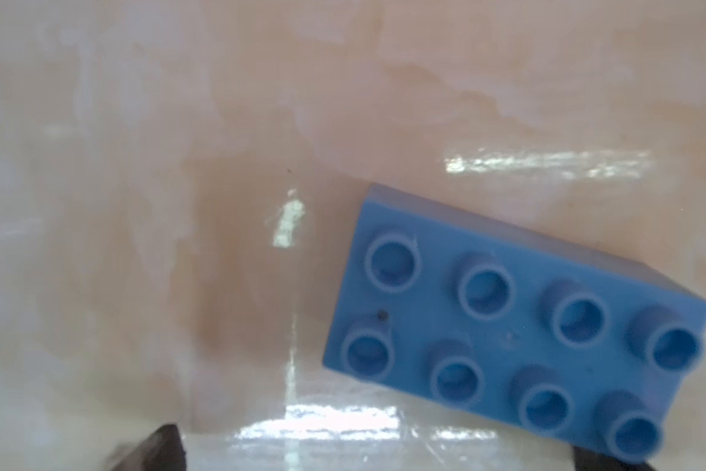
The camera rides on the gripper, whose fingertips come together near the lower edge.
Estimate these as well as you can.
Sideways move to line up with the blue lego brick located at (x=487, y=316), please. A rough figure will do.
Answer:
I need to move sideways to line up with the blue lego brick located at (x=487, y=316), and the move is 2 centimetres to the right.
